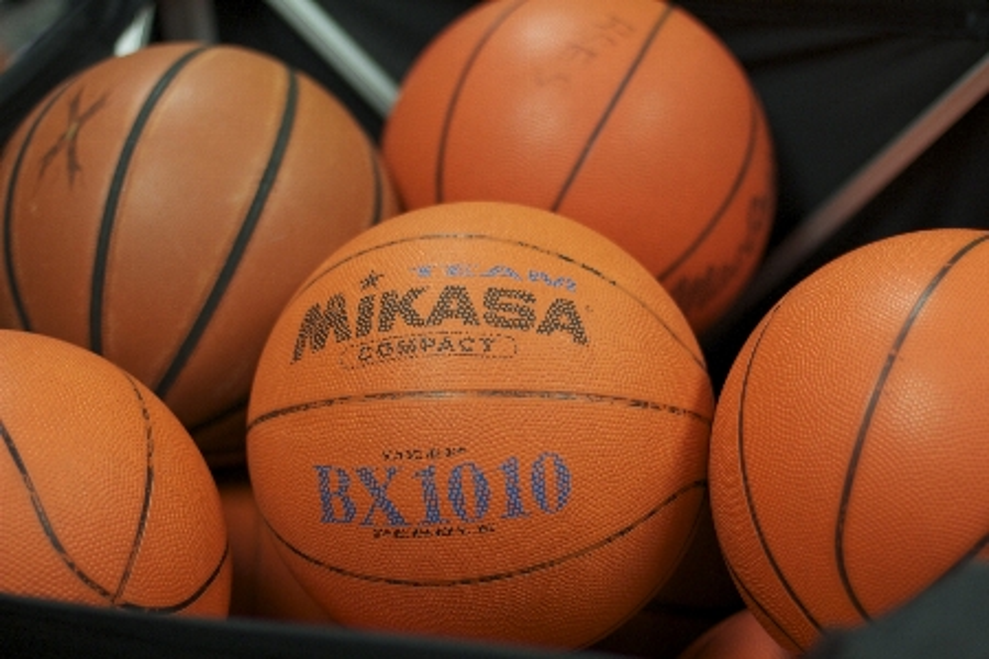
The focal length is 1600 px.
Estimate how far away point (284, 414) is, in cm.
82.6
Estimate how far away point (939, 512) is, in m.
0.720
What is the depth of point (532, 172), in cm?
97.2
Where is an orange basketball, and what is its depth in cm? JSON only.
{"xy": [482, 427], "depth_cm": 78.0}
